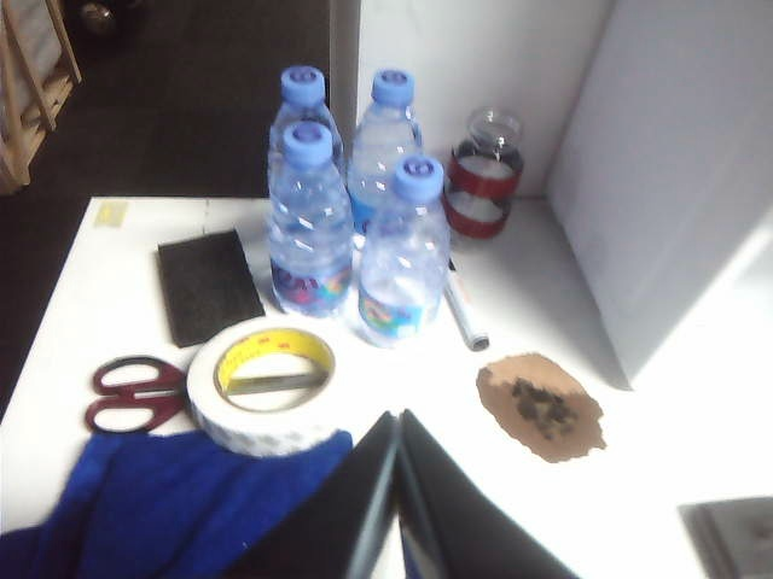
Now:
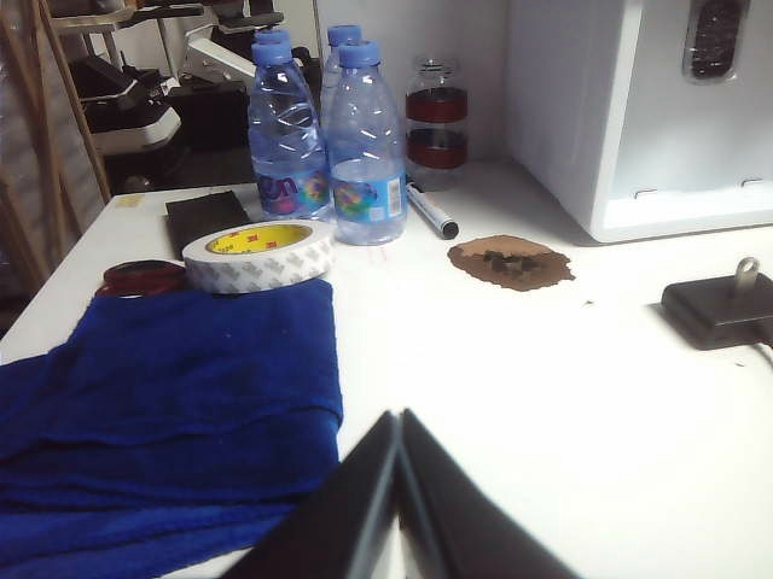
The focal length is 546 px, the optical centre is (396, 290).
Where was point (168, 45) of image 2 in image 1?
out of view
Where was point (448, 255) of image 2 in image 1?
[477, 382]
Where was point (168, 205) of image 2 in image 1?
[160, 248]
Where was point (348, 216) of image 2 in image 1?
[373, 326]
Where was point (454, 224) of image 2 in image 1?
[486, 341]
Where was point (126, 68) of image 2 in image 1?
out of view
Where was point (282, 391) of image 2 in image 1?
out of view
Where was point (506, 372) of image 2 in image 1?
out of view
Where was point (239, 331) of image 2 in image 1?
[257, 523]
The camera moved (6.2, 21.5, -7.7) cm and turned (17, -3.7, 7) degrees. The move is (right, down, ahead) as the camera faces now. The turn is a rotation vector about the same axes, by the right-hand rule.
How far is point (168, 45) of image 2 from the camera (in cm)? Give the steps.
Match in image 1: out of view, so can't triangulate
Depth ≈ 322.1 cm
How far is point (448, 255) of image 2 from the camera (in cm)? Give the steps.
Match in image 1: (477, 382)
Lens distortion: small
With the camera's turn undone = (477, 382) rotated by (-17, 3.7, -7) degrees = (546, 550)
Shift in y = 550 - 255 = 295 px
Pixels from centre = 550 - 290 = 260 px
Depth = (focal length × move down - pixels from centre × move ahead) / shift = (546 × 21.5 - 260 × (-7.7)) / 295 = (11739 - (-2002)) / 295 = 13741 / 295 = 46.6 cm
